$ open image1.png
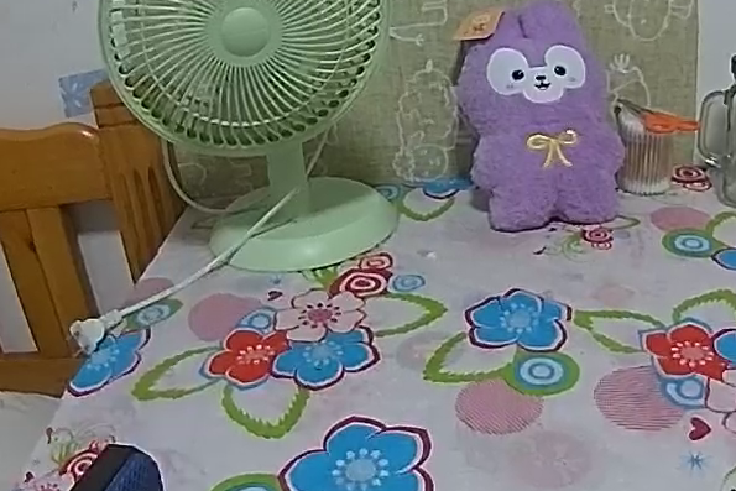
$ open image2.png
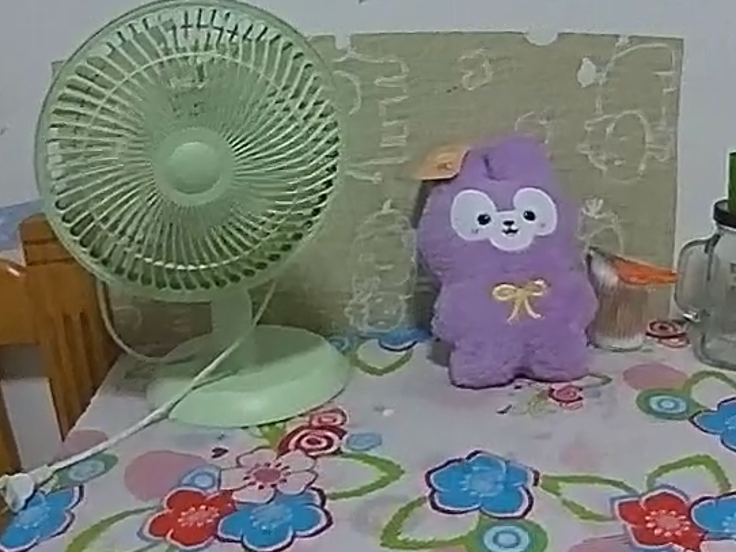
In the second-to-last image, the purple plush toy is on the right.
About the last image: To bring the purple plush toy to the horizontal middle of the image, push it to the left.
